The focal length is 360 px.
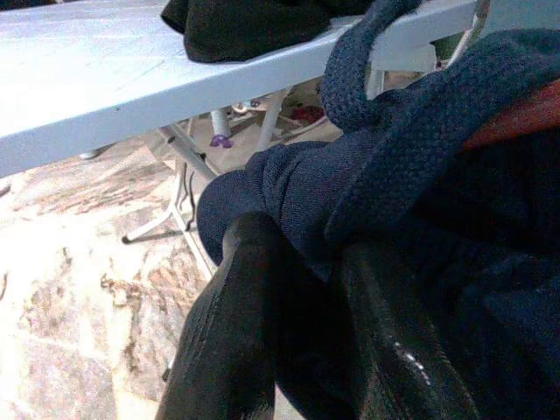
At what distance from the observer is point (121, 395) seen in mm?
865

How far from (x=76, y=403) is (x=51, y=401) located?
0.225ft

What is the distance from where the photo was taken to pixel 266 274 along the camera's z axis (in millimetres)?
70

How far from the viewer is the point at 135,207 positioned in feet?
4.575

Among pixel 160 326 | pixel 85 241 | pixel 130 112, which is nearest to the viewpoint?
pixel 130 112

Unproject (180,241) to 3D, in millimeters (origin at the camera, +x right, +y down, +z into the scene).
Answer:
(-353, 107, 1241)

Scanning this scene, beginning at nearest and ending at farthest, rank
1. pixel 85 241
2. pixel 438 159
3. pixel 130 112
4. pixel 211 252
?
pixel 438 159 → pixel 211 252 → pixel 130 112 → pixel 85 241

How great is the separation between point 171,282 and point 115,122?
0.815 meters

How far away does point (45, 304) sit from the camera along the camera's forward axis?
1081 mm

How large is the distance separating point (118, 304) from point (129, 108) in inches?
33.50

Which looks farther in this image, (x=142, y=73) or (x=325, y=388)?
(x=142, y=73)

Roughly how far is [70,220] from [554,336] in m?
1.565

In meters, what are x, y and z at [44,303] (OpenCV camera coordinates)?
(-0.733, 0.286, 1.087)

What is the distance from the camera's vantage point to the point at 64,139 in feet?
1.201

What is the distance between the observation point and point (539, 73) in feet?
0.213

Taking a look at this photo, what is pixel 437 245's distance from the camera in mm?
99

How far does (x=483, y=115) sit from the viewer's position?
6.5 cm

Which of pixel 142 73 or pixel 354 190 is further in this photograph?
pixel 142 73

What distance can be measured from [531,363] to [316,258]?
49 mm

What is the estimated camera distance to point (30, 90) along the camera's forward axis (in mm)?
428

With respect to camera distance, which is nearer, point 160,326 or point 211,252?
point 211,252

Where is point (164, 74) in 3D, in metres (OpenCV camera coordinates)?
(-0.140, -0.164, 0.423)

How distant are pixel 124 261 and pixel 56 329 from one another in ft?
0.899
